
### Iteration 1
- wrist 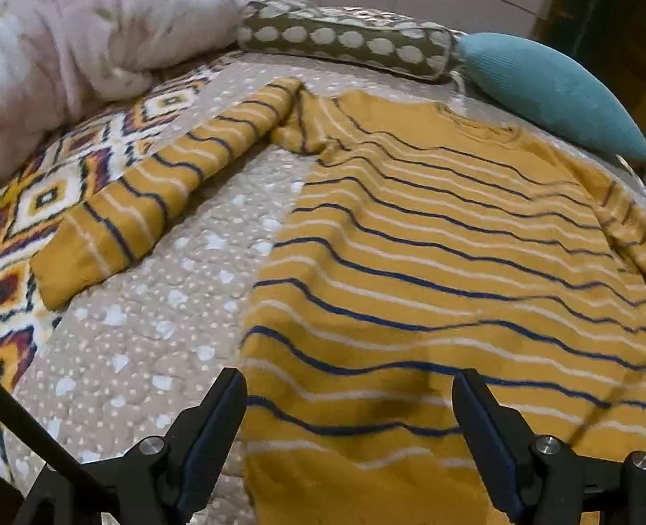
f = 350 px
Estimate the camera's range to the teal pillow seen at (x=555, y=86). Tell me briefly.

Approximately 477 millimetres.


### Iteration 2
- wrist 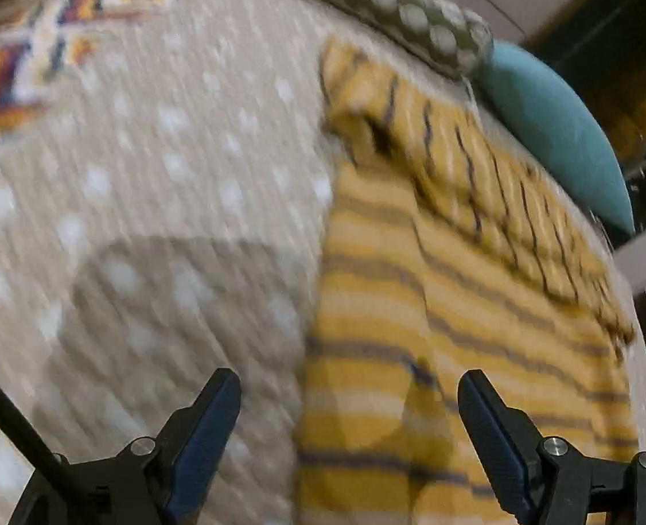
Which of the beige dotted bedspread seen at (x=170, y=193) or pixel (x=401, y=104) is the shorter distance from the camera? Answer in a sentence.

The nearer one is the beige dotted bedspread seen at (x=170, y=193).

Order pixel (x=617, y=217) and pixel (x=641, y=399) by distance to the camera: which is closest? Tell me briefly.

pixel (x=641, y=399)

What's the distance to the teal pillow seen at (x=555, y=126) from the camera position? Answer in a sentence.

The camera is 453 millimetres from the teal pillow seen at (x=555, y=126).


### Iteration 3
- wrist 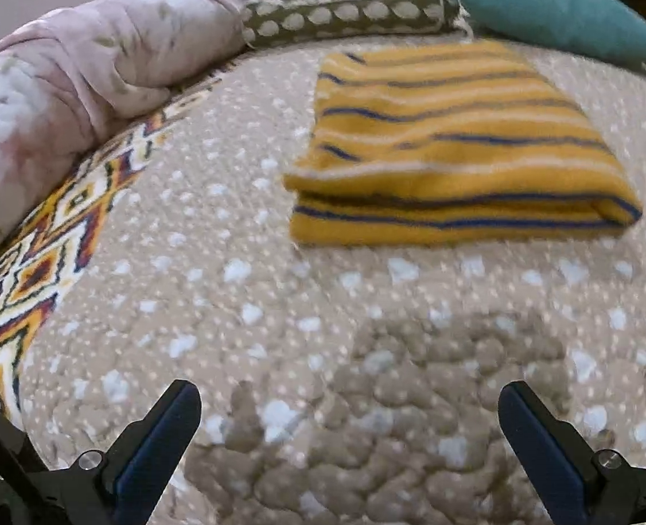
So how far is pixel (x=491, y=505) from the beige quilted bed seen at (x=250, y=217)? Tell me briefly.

Straight line: 221 millimetres.

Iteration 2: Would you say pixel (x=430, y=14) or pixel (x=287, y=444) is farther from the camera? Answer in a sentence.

The more distant is pixel (x=430, y=14).


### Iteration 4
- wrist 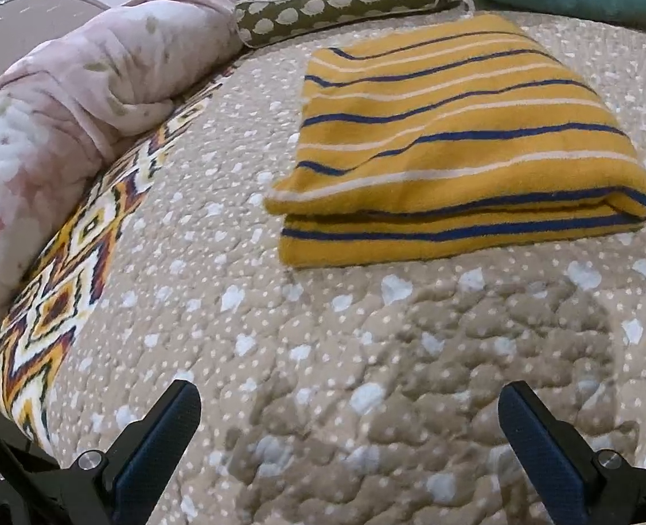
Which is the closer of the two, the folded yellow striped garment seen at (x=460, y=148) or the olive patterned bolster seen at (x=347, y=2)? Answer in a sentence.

The closer one is the folded yellow striped garment.

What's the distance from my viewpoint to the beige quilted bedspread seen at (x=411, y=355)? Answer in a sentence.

The depth is 148 millimetres.

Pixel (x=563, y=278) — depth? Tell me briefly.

Approximately 142 millimetres.

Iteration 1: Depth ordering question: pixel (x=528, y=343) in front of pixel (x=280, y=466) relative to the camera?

No.

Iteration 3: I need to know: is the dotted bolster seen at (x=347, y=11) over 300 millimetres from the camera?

Yes.

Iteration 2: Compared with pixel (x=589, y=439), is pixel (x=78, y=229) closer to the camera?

Yes.

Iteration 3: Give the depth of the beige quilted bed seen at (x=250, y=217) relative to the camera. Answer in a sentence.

The camera is 243 millimetres from the beige quilted bed seen at (x=250, y=217).

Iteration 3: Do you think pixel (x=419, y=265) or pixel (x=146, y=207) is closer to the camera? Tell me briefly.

Pixel (x=419, y=265), it seems.

